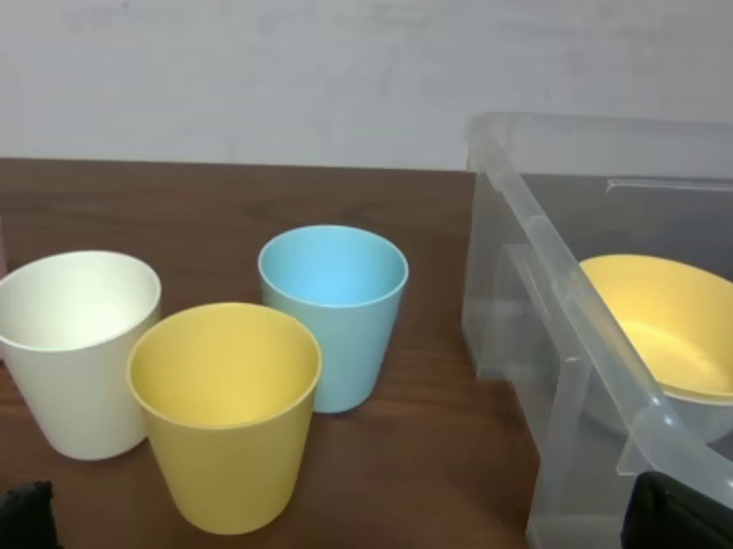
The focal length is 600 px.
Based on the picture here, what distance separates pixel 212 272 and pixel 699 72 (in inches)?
19.52

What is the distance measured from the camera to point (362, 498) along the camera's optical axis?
286 millimetres

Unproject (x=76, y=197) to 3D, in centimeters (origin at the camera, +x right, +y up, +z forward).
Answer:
(-25.9, 6.9, 51.8)

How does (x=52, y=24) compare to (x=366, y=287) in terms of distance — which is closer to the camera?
(x=366, y=287)

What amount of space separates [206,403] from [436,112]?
1.332 feet

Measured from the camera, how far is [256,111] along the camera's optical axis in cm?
57.2

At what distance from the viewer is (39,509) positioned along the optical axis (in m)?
0.09

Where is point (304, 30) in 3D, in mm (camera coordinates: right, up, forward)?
(-57, 218, 538)

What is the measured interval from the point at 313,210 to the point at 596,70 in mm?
300

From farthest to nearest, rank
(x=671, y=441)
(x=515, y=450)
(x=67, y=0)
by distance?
(x=67, y=0), (x=515, y=450), (x=671, y=441)

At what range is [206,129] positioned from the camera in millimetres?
577

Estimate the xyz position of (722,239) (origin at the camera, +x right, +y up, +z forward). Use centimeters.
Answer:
(23.0, 2.2, 40.0)

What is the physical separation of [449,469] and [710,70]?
0.50 metres

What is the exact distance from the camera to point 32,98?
1.788ft

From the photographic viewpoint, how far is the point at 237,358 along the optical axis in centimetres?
27.4

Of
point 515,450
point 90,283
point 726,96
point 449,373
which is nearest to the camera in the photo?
point 90,283

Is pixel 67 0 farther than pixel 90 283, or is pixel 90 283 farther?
pixel 67 0

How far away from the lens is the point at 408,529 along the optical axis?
27.4 centimetres

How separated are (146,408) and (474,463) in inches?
6.94

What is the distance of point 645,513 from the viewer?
0.299ft

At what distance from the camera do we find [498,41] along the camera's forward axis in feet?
1.83

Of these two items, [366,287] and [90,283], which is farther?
[366,287]

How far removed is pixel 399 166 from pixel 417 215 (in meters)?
0.10
